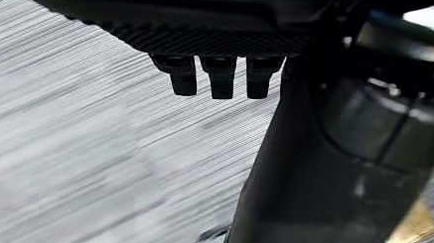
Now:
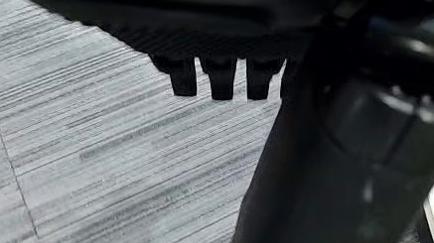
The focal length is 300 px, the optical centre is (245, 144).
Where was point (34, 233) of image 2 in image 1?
[162, 202]
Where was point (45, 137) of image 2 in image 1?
[163, 110]
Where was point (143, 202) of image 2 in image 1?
hidden
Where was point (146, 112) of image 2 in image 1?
hidden
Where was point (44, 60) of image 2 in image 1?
hidden
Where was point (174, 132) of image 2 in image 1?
hidden
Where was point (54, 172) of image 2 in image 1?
[174, 144]
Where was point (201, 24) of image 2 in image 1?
on the gripper
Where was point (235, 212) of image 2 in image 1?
hidden
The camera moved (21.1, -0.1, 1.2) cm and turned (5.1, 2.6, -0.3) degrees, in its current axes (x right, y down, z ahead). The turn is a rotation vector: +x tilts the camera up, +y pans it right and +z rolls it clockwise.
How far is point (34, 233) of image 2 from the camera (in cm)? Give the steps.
Same point in image 1: (162, 202)
Lens distortion: small
With the camera's turn undone = (162, 202) rotated by (-5.1, -2.6, 0.3) degrees = (145, 231)
Parallax in x = 145 - 34 = 111 px
Pixels from centre = 145 - 245 = -100 px
Depth = (focal length · move right - pixels from centre · move ahead) / parallax = (300 · 21.1 - (-100) · 1.2) / 111 = (6330 - (-120)) / 111 = 6450 / 111 = 58.1 cm
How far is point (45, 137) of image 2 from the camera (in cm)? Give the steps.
Same point in image 1: (163, 110)
Lens distortion: small
With the camera's turn undone = (163, 110) rotated by (-5.1, -2.6, 0.3) degrees = (149, 136)
Parallax in x = 149 - 45 = 104 px
Pixels from centre = 149 - 245 = -96 px
Depth = (focal length · move right - pixels from centre · move ahead) / parallax = (300 · 21.1 - (-96) · 1.2) / 104 = (6330 - (-115.2)) / 104 = 6445.2 / 104 = 62.0 cm
